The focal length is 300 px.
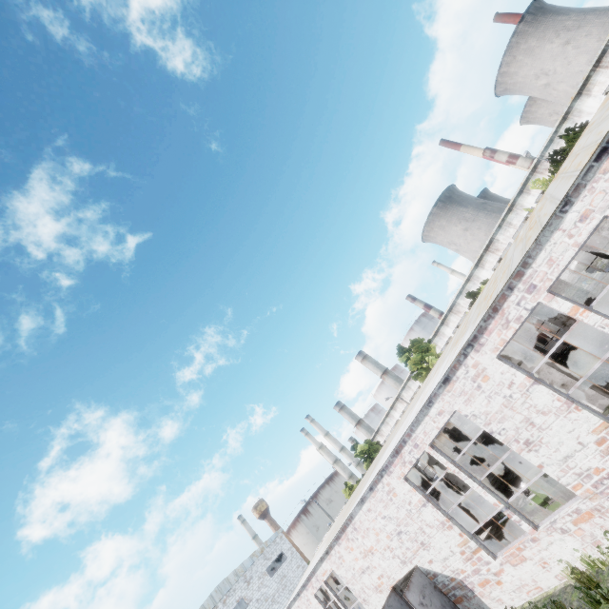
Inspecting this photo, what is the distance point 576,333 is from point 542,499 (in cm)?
828

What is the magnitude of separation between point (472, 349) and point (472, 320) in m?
1.83

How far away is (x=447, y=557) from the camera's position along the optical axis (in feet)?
33.4

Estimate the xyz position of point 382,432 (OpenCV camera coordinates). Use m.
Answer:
(13.79, 22.76, 54.16)

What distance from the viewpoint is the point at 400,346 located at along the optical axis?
28547mm

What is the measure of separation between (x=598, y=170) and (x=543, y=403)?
511 centimetres

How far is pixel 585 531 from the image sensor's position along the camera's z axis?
7352 millimetres

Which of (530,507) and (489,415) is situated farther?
(530,507)

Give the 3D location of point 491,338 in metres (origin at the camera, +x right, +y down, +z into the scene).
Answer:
(4.68, 0.85, 7.62)

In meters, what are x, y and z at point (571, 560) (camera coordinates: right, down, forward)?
(6.77, 6.51, 7.73)

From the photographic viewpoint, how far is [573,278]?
3209cm

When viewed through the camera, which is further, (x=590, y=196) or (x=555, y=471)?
(x=555, y=471)

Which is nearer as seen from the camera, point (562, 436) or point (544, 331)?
point (562, 436)

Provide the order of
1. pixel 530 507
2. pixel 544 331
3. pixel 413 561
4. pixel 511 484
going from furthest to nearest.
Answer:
pixel 544 331
pixel 511 484
pixel 413 561
pixel 530 507

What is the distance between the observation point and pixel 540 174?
31672 mm

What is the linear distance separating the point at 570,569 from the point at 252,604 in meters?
40.3

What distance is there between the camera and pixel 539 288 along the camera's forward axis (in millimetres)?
6738

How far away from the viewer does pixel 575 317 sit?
646 cm

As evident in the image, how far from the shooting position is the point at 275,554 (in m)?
38.9

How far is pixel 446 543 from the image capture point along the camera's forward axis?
1008 cm

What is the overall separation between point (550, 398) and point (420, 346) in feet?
66.7

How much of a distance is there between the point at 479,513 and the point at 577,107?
36.3 metres

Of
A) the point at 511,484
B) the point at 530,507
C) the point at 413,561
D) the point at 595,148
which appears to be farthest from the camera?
the point at 511,484
